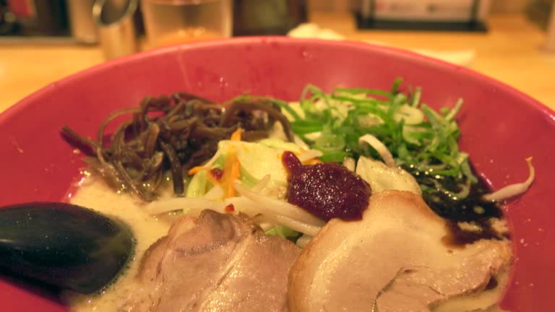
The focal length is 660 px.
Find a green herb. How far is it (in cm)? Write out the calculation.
Pixel: (387, 124)
Opposite edges: (277, 104), (467, 156)
Apparent span = sqrt((467 - 277)^2 + (156 - 104)^2) = 197 px
Actual span ≈ 7.9 cm
Distance = focal length * actual span / apparent span = 660 * 7.9 / 197 = 26.5 cm
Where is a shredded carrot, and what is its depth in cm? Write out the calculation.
Pixel: (230, 171)
Opposite edges: (227, 196), (233, 145)
Apparent span = sqrt((233 - 227)^2 + (196 - 145)^2) = 51 px
Actual span ≈ 1.9 cm
Distance = focal length * actual span / apparent span = 660 * 1.9 / 51 = 24.6 cm
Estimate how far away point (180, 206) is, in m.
0.233
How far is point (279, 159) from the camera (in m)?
0.245
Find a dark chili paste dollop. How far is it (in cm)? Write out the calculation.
Pixel: (326, 189)
Opposite edges: (282, 161), (367, 206)
Apparent span = sqrt((367 - 282)^2 + (206 - 161)^2) = 96 px
Actual span ≈ 3.2 cm
Distance = focal length * actual span / apparent span = 660 * 3.2 / 96 = 22.0 cm
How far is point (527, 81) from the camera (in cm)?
34.6
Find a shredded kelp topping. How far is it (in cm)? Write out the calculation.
Pixel: (170, 138)
Opposite edges: (87, 162), (278, 110)
Apparent span = sqrt((278 - 87)^2 + (162 - 110)^2) = 198 px
Actual span ≈ 7.8 cm
Distance = focal length * actual span / apparent span = 660 * 7.8 / 198 = 26.0 cm
